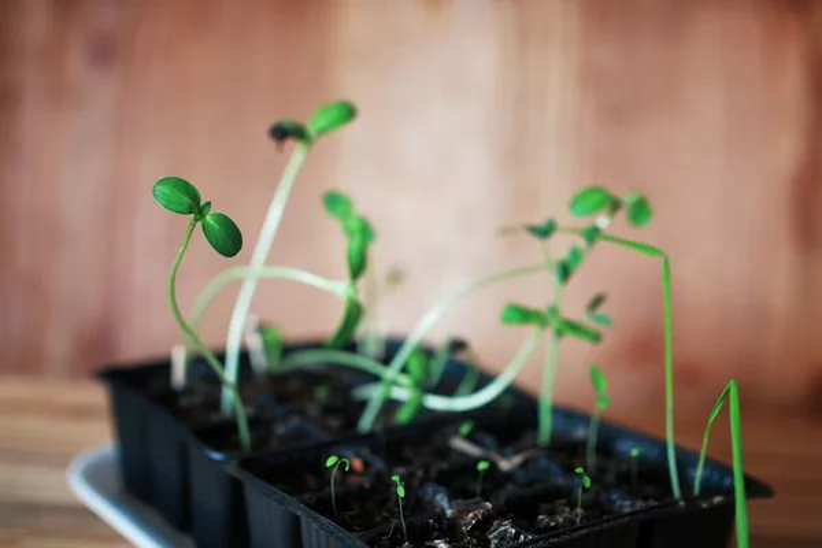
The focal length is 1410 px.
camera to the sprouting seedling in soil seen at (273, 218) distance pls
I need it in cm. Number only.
61.8
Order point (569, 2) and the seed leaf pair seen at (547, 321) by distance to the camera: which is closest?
seed leaf pair seen at (547, 321)
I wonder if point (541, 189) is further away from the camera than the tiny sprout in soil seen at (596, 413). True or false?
true
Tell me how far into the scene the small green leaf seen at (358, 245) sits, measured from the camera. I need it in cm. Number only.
52.9
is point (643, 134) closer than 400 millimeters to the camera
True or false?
false
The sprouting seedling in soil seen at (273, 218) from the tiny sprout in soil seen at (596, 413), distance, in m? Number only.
0.163
